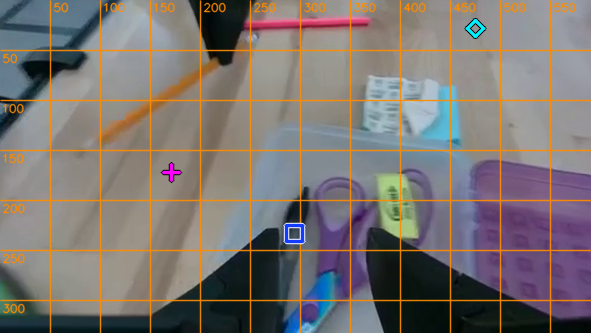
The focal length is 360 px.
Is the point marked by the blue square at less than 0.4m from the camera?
yes
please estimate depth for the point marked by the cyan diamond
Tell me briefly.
Close to 0.396m.
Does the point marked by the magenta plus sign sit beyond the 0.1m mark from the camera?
yes
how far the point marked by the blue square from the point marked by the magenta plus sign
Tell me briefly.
approx 0.109m
